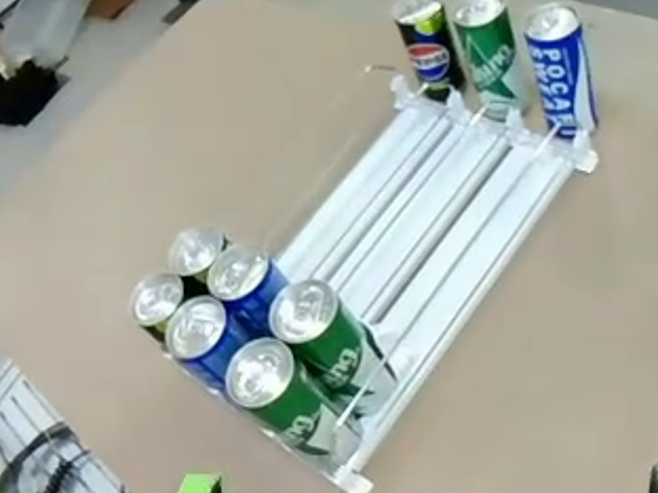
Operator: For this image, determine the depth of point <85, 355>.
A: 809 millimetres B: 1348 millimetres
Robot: A
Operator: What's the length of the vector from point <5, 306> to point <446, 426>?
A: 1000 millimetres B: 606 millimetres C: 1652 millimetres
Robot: B
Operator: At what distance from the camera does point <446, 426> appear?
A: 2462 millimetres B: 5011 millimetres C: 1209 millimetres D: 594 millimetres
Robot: D
